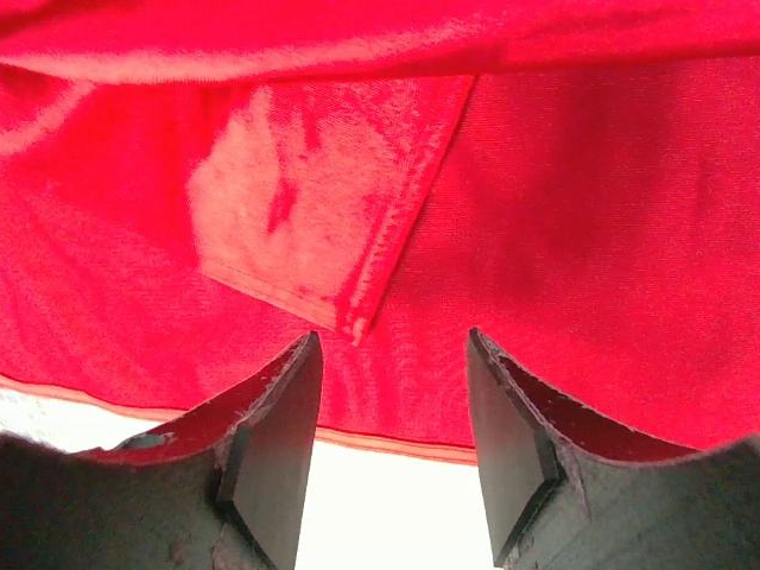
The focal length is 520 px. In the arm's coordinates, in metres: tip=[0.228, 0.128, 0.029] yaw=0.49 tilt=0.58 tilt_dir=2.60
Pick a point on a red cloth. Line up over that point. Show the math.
Red cloth: at (176, 160)
Where the gripper would land: (416, 311)
Offset right in the picture ≈ -0.087 m
Offset up in the picture ≈ 0.045 m
Picture right, in the arm's axes = (cos(yaw), sin(yaw)) = (cos(0.49), sin(0.49)) = (0.882, 0.471)
Picture up, in the arm's axes = (-sin(yaw), cos(yaw)) = (-0.471, 0.882)
Move = offset right * picture right + offset up * picture up = -0.087 * (0.882, 0.471) + 0.045 * (-0.471, 0.882) = (-0.098, -0.001) m
Target = tip + move = (0.228, 0.128) + (-0.098, -0.001) = (0.130, 0.127) m
Distance to move = sqrt((-0.098)^2 + (-0.001)^2) = 0.098 m
Lined up before the move (within 0.02 m)? 0.098 >= 0.02, so no
